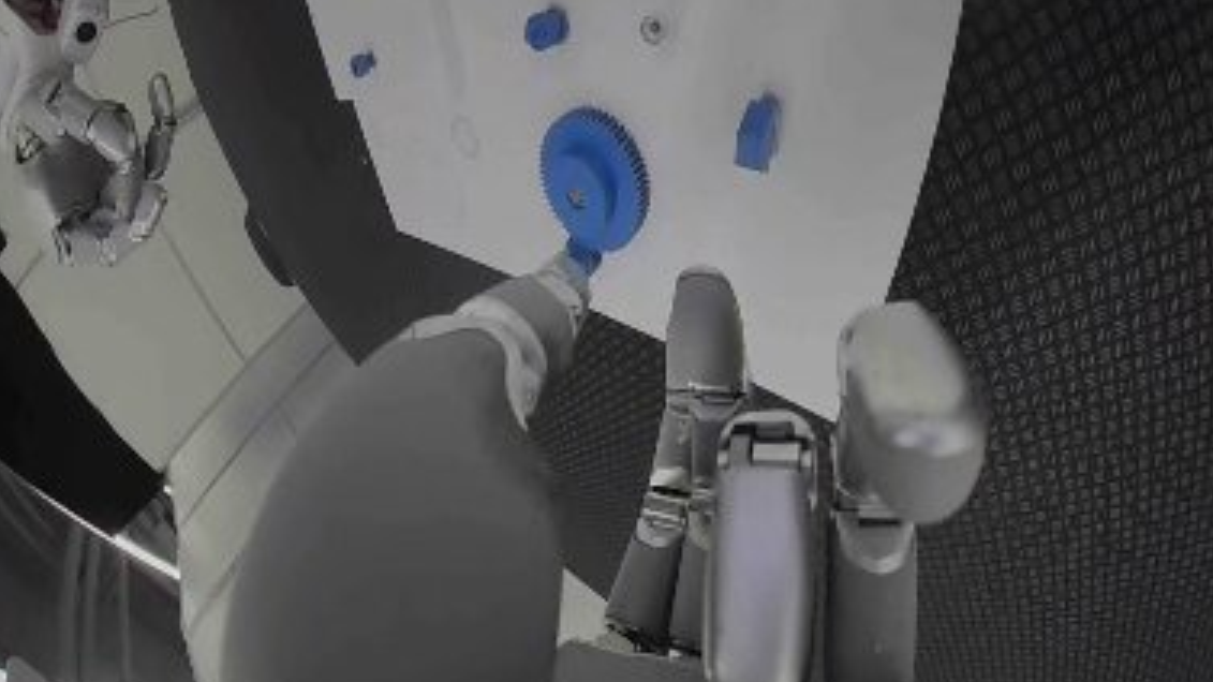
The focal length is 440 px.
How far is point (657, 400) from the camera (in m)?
0.292
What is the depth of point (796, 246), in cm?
16.6
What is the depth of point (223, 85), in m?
0.486
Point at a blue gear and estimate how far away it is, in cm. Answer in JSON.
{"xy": [593, 168], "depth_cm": 18.5}
